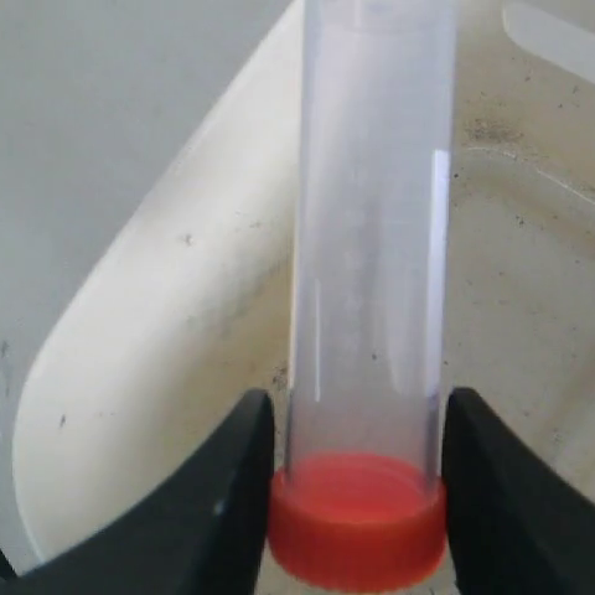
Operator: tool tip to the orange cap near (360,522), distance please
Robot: About 0.024 m
